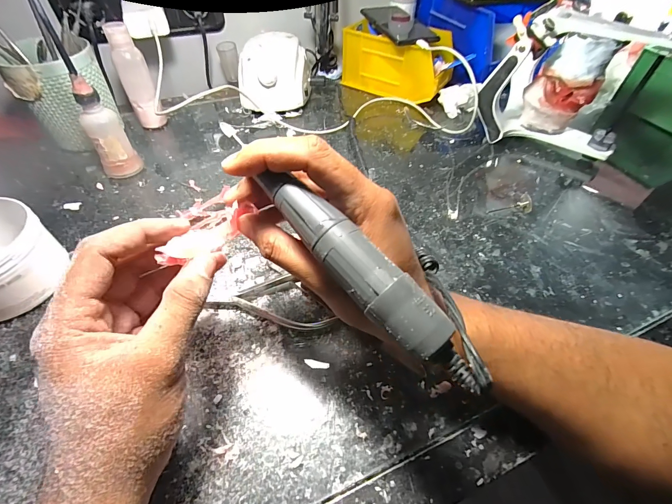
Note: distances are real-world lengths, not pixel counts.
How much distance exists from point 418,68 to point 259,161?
1.462 feet

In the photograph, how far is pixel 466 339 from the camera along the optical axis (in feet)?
0.460

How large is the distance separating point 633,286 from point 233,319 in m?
0.381

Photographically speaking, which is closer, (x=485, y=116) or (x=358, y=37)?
(x=485, y=116)

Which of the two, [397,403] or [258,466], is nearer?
[258,466]

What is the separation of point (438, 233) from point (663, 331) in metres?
0.211

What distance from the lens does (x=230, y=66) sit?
1.718 feet

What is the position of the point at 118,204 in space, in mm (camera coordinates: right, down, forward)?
(-249, -55, 374)

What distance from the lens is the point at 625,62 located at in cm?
59.9

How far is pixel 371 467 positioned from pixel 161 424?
137 mm

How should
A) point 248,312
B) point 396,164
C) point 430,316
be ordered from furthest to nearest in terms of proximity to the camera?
1. point 396,164
2. point 248,312
3. point 430,316

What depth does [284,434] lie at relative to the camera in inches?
8.86

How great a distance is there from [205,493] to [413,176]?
378 millimetres

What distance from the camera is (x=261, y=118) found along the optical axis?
19.36 inches

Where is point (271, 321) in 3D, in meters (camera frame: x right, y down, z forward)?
(-0.055, 0.059, 0.276)

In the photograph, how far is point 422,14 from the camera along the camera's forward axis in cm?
62.1

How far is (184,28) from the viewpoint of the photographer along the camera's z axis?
1.672ft

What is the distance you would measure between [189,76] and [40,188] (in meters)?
0.309

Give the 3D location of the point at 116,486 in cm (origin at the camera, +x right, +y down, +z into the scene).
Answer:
(-9.9, 10.6, 14.7)

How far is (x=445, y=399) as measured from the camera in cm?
24.5

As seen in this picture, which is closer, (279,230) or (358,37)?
(279,230)

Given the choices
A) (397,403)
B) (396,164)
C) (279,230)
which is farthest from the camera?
(396,164)

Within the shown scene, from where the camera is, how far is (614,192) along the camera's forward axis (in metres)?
0.631
